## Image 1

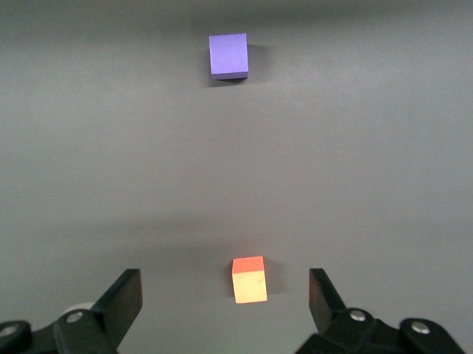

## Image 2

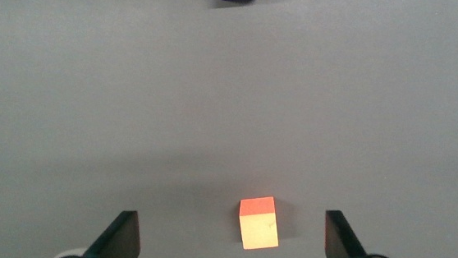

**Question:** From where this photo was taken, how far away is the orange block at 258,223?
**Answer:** It's 530 mm away.

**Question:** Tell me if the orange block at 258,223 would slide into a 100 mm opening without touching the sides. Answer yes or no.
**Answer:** Yes

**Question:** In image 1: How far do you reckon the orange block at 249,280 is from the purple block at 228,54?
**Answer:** approx 400 mm

